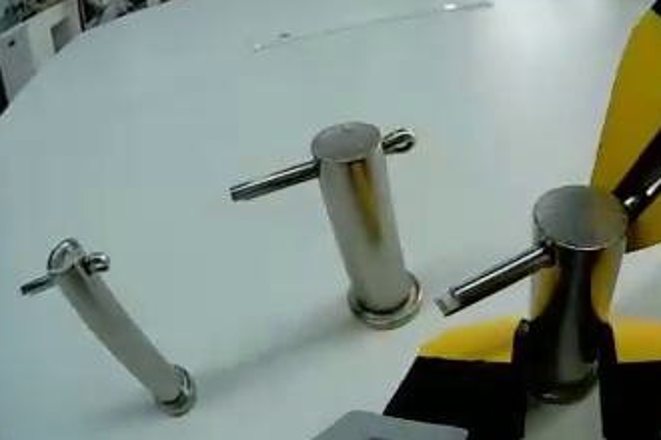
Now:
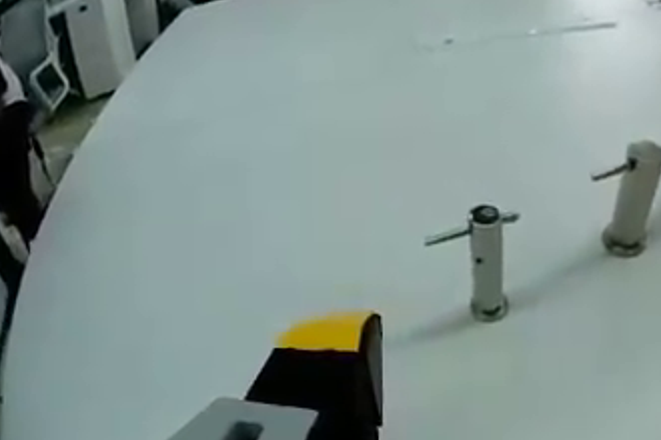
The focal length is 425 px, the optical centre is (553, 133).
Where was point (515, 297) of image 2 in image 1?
[214, 379]
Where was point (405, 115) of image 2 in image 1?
[196, 122]
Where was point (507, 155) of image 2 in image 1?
[280, 164]
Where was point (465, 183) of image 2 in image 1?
[216, 205]
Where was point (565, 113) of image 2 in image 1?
[380, 103]
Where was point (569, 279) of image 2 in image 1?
[291, 358]
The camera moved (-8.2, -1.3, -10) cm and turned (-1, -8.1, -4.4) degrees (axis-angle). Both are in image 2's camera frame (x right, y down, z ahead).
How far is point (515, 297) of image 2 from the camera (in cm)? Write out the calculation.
Match in image 1: (214, 379)
Lens distortion: too large to triangulate
Depth by eye ≈ 20.1 cm
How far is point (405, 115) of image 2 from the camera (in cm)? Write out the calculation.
Match in image 1: (196, 122)
Lens distortion: too large to triangulate
Depth by eye ≈ 34.3 cm
